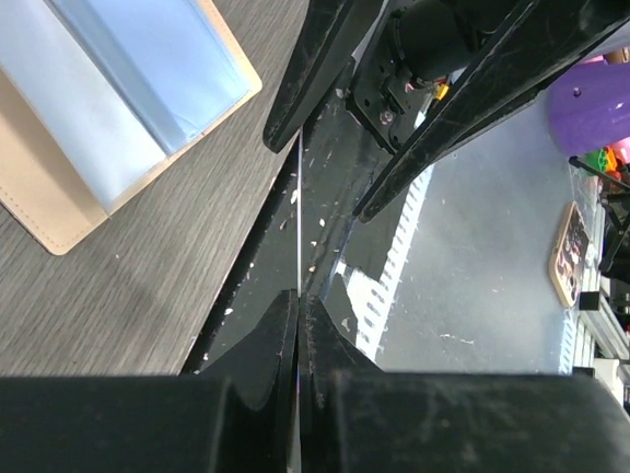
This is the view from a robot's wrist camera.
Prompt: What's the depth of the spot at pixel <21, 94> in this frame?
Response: 7.0 in

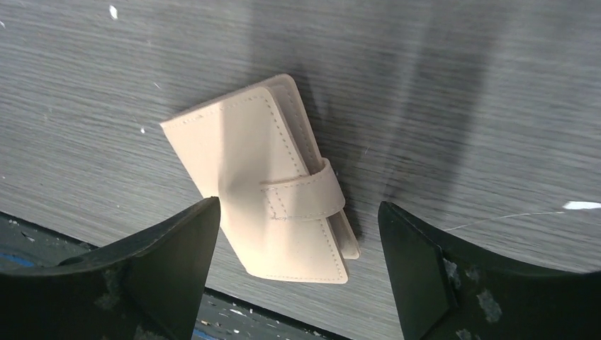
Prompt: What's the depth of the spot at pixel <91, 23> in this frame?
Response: 6.0 in

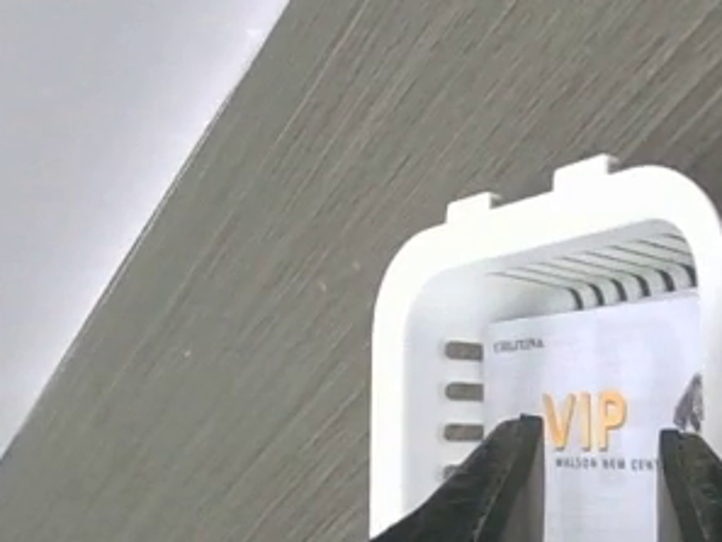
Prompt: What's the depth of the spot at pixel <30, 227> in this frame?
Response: 20.5 in

